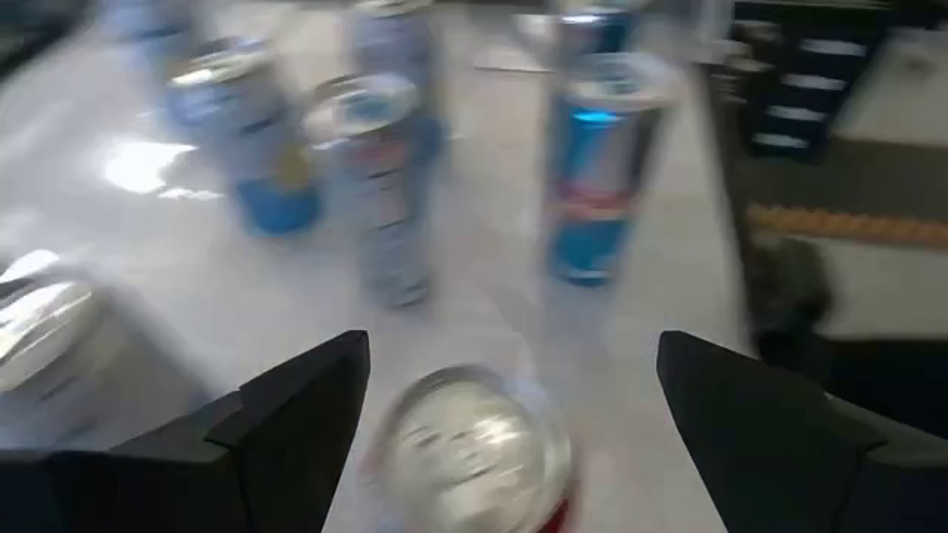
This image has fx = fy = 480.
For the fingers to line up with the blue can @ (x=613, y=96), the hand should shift 5.5 cm to the right.
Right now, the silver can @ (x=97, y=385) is 16.4 cm from the gripper tips.
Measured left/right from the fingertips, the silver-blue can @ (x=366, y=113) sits 6.3 cm to the left.
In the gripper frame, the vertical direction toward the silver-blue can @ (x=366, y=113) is up.
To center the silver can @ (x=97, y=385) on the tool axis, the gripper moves 14.9 cm to the left and 4.3 cm down.
